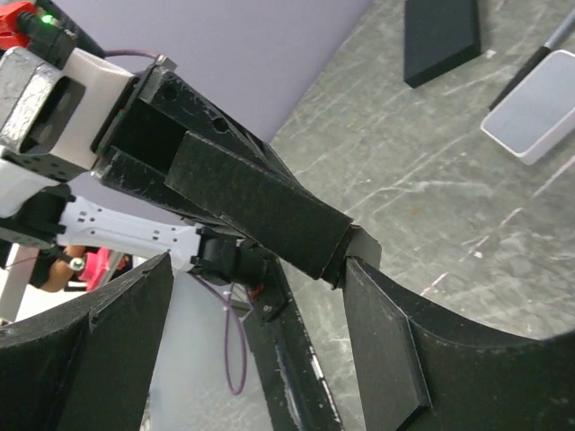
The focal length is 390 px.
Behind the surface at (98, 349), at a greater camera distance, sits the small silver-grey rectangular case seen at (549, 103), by 31 cm.
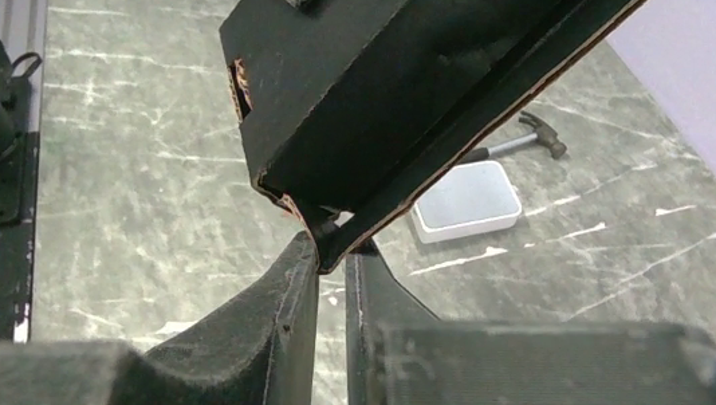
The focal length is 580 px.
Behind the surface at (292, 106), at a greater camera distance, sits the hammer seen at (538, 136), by 51 cm.
